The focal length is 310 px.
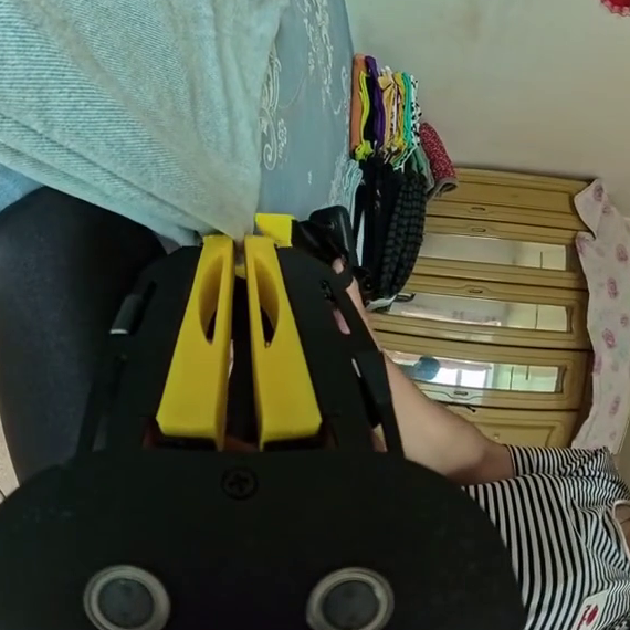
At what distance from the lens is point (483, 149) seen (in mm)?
2098

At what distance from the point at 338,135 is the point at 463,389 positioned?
6.642 feet

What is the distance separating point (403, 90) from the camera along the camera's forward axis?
126.4 cm

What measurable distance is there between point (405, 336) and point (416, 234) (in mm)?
1422

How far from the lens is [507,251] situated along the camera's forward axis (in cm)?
234.7

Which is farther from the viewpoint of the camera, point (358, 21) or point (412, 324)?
point (412, 324)

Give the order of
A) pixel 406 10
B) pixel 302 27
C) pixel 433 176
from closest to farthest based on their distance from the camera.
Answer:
pixel 302 27, pixel 406 10, pixel 433 176

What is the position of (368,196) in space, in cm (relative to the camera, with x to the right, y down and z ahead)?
(23.7, -47.9, 123.4)

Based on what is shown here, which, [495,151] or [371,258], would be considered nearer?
[371,258]

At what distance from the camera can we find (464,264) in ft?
7.874

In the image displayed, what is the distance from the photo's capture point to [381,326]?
257.8 cm

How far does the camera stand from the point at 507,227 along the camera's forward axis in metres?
2.337

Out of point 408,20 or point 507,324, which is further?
point 507,324

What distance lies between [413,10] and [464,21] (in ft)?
0.903

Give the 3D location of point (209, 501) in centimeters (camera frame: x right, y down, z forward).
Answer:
(-1.7, 3.5, 5.1)

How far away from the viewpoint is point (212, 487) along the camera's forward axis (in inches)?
2.07

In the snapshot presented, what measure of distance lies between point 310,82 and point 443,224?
2.136m

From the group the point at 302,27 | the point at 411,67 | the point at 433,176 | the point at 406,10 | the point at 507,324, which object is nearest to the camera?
the point at 302,27

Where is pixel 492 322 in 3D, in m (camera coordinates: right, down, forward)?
(1.429, 0.114, 2.357)

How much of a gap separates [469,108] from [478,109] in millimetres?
66

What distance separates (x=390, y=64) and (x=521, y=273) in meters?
1.874

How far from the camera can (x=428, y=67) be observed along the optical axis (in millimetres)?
1368

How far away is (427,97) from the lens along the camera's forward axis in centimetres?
162.6
